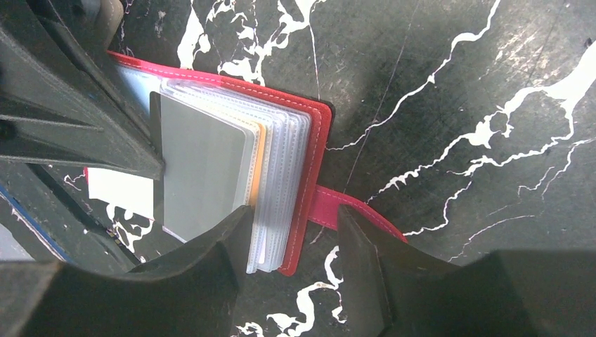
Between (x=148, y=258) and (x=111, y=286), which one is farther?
(x=148, y=258)

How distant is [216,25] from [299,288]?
0.504ft

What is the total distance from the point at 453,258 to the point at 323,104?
9.2 cm

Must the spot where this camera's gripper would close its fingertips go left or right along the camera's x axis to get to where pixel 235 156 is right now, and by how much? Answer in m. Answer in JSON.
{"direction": "left", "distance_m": 0.027}

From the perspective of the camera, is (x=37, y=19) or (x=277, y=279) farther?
(x=277, y=279)

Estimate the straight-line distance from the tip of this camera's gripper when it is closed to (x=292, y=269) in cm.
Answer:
5.1

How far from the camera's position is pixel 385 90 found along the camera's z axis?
0.125 metres

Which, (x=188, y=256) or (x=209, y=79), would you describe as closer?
(x=188, y=256)

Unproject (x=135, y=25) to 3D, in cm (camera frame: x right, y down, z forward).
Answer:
(-8.8, -7.9, 16.4)

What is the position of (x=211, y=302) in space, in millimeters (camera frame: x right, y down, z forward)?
(-22, 33, 77)

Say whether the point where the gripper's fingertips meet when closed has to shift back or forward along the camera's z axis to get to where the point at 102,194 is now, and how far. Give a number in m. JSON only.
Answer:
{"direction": "forward", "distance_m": 0.049}

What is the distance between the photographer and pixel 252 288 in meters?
0.205

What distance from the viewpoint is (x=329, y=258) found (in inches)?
6.64

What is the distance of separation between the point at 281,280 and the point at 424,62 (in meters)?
0.146

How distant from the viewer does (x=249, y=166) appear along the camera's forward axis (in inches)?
5.42

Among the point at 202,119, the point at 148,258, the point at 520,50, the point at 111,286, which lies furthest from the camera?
the point at 148,258

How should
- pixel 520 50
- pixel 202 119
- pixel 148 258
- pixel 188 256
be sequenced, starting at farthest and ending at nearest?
pixel 148 258, pixel 202 119, pixel 520 50, pixel 188 256

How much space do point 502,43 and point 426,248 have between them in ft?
0.296

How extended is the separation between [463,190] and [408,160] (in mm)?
25

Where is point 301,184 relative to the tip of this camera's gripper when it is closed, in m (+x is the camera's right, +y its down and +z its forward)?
(0.004, -0.012, 0.003)

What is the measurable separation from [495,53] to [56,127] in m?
0.190

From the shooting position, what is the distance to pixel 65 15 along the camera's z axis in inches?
5.19

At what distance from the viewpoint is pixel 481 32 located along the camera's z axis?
0.346 feet

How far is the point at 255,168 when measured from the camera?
137 mm

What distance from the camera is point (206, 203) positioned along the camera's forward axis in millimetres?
159

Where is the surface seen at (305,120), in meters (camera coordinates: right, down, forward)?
(0.003, -0.022, 0.134)

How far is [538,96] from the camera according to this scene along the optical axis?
10.6 centimetres
